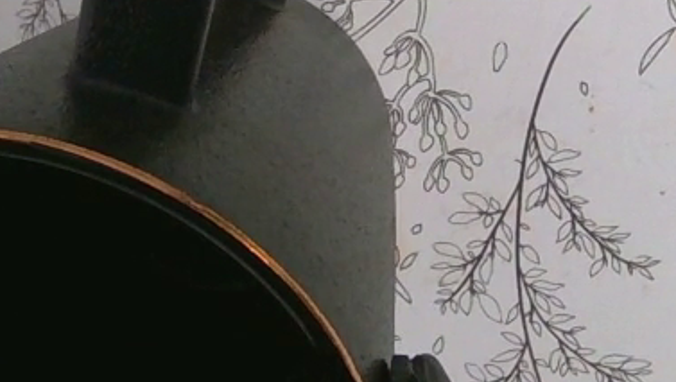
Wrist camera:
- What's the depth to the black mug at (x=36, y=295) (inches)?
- 5.9 in
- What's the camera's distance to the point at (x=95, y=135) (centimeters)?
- 7.6 cm
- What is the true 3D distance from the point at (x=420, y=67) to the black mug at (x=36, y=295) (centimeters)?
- 9.5 cm
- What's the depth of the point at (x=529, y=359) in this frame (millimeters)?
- 197 mm
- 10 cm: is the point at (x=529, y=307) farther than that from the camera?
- yes
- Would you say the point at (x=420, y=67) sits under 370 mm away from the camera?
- yes
